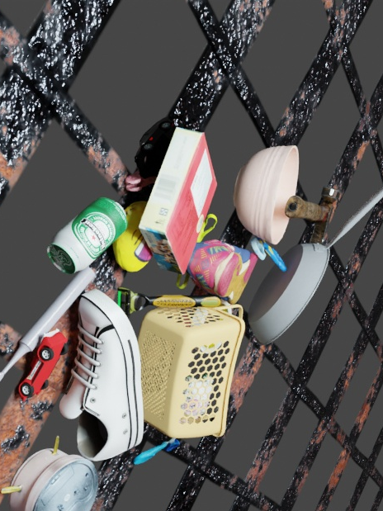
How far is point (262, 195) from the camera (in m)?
1.125
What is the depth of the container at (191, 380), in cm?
111.3
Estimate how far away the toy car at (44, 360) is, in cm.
91.0
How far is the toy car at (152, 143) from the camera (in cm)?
96.2
